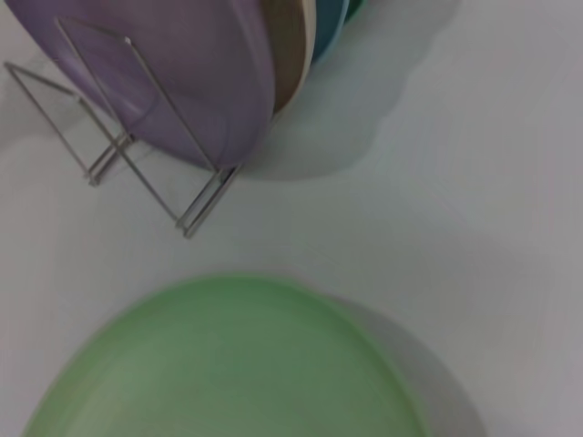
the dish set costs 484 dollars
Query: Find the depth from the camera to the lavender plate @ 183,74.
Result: 294 millimetres.
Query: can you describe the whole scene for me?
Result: a thin metal wire rack stands on a plain white surface, holding a row of upright plates with a purple one nearest and tan, blue and green ones behind it. a light green round plate is in the foreground, cut off by the bottom of the picture. soft shadows fall on the surface and the image is a bit blurry.
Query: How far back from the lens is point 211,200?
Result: 322 millimetres.
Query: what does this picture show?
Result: a few colored plates standing in a wire rack on a white surface, with a light green round plate lying in front.
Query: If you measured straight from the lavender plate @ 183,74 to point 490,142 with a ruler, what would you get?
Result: 169 millimetres.
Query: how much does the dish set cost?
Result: 484 dollars
